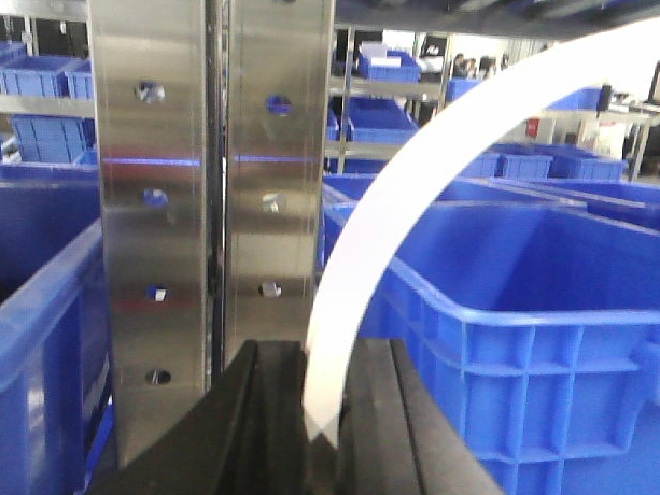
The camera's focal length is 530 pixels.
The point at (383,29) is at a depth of 0.949m.
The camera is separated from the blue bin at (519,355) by 0.283m.
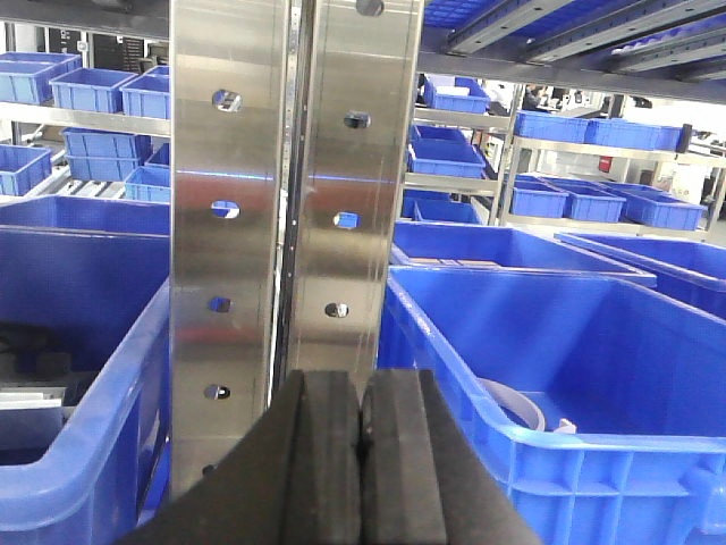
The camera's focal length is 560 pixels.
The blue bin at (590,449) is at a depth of 0.289m.
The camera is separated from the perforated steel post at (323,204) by 0.275m.
